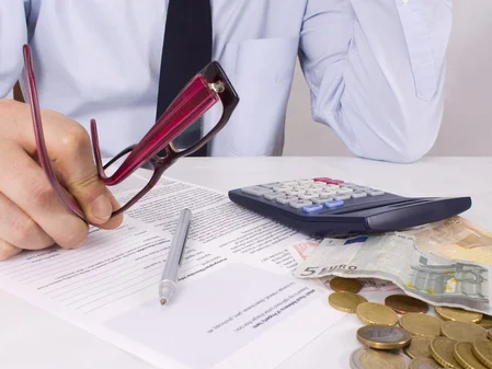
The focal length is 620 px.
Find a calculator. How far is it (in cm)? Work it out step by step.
Pixel: (344, 206)
Edges: (230, 199), (465, 210)
Apparent span = sqrt((465 - 230)**2 + (210 - 199)**2) = 235 px
Real span ~ 16.5 cm
Depth = focal length * real span / apparent span = 620 * 16.5 / 235 = 43.5 cm
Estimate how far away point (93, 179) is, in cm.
38.2
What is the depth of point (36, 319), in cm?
32.1
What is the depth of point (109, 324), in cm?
31.6
